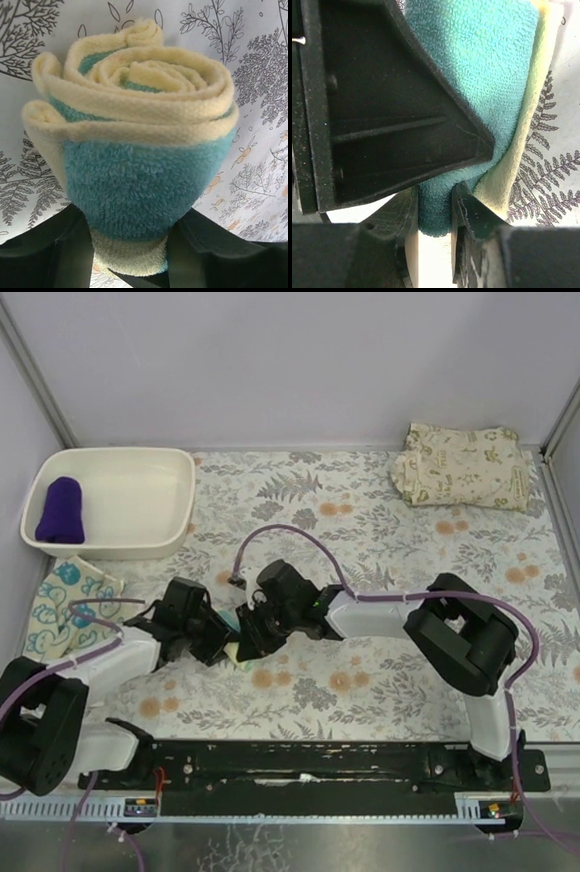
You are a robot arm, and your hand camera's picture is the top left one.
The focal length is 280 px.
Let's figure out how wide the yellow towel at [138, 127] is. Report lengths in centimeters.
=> 6.9 cm.
